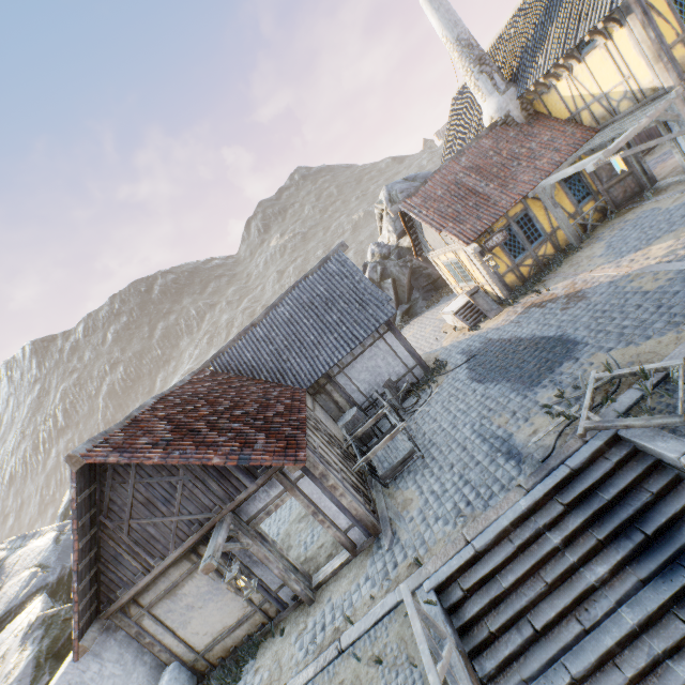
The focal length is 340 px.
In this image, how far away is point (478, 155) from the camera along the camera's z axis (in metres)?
14.4

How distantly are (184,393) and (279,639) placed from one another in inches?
267

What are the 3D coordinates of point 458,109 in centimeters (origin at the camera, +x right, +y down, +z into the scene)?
(688, -1378, 2028)

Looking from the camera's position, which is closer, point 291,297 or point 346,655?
point 346,655

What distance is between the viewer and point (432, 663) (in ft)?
13.4

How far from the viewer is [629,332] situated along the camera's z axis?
7859 millimetres

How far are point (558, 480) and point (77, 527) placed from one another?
899cm

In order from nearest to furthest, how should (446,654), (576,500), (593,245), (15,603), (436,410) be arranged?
1. (446,654)
2. (576,500)
3. (436,410)
4. (593,245)
5. (15,603)

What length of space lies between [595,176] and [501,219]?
3.86 metres

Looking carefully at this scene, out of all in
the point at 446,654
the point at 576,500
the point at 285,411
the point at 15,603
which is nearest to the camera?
the point at 446,654

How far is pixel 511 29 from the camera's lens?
50.2ft

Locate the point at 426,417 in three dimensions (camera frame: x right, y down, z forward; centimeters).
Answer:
(270, 243, 1102)

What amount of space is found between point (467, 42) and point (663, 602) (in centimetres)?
1829

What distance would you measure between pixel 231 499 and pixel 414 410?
22.0ft

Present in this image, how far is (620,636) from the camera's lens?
4871 millimetres

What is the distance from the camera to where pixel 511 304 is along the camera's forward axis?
13188 mm

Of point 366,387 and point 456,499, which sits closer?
point 456,499

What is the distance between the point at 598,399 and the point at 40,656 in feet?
51.0

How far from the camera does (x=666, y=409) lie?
5.88 metres

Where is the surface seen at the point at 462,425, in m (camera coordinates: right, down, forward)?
(3.30, 2.27, 9.39)

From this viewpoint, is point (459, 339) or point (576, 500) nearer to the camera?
point (576, 500)

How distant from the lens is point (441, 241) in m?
14.8

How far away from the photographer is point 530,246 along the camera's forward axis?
1352 centimetres
